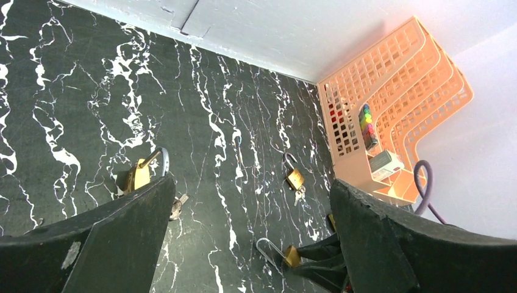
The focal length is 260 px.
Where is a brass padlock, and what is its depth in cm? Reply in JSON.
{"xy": [295, 178], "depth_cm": 51.8}
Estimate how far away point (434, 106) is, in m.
0.716
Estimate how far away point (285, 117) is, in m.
0.596
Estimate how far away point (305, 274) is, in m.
0.405
